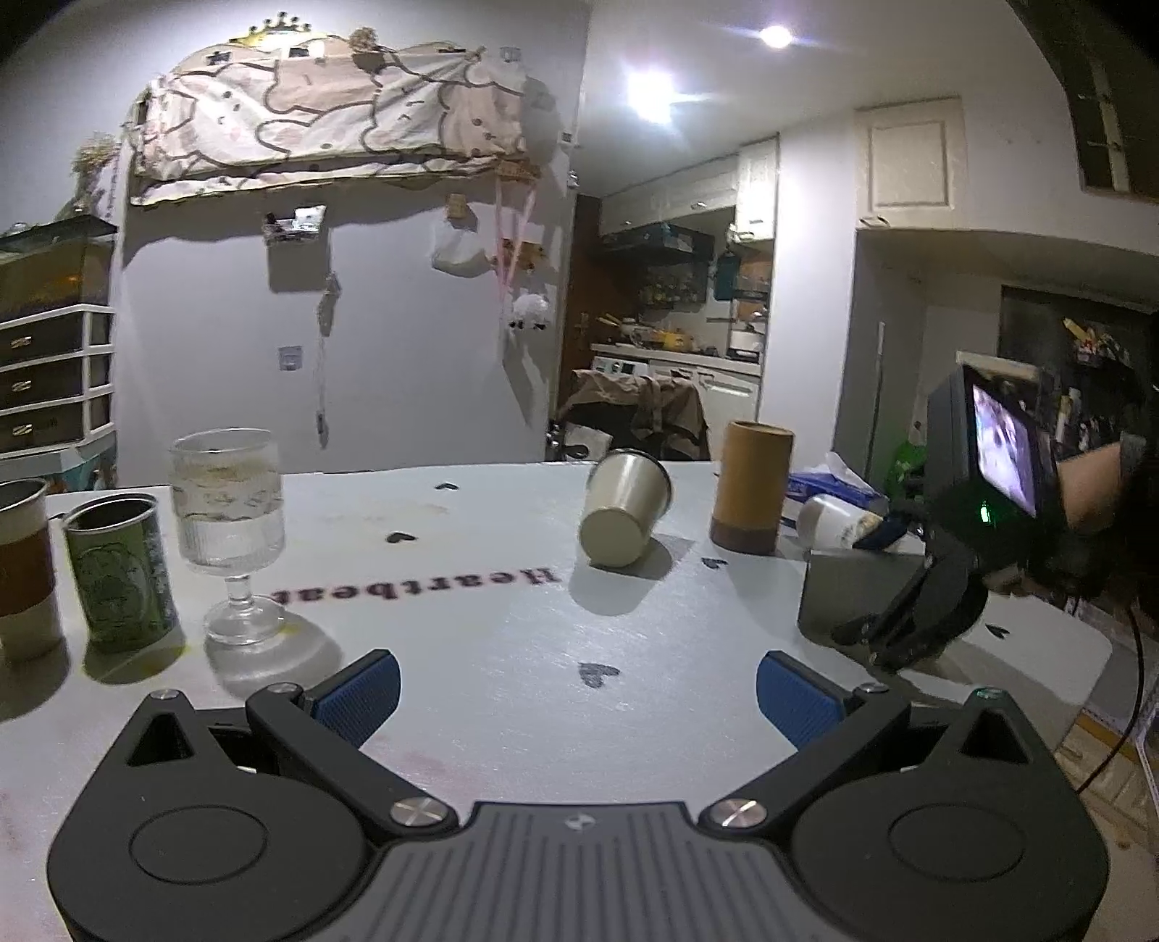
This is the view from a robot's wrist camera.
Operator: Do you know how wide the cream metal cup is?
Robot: 6.3 cm
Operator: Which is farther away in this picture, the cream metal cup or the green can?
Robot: the cream metal cup
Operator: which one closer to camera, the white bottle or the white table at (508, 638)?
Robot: the white table
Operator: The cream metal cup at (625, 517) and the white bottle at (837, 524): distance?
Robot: 20.2 cm
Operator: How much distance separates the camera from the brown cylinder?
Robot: 48.1 cm
